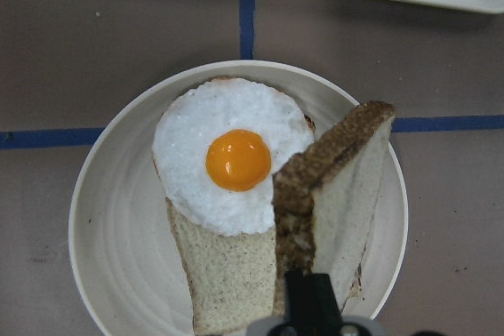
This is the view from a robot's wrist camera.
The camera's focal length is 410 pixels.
Prompt: Is the closest approach of the TCP's axis to the plate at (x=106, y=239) within 45 millimetres?
Response: No

Prompt: Where's the bread relative to you, gripper frame, all three ways? Roughly is fine. Write numbers in words.
Response: Sixteen millimetres right, forty-two millimetres up and twelve millimetres forward

Prompt: State the lateral offset of the egg with respect to the gripper tips. Roughly is fine. Write numbers in words.
Response: Thirty-four millimetres left

Prompt: How far is it, along the gripper's heading, from the fingertips to the egg? Roughly is fine. Write numbers in words.
Response: Seventy-one millimetres

Prompt: How far does the TCP still need to travel forward to reach the level of the plate? Roughly is fine. Write numbers in words.
Response: Seventy-six millimetres

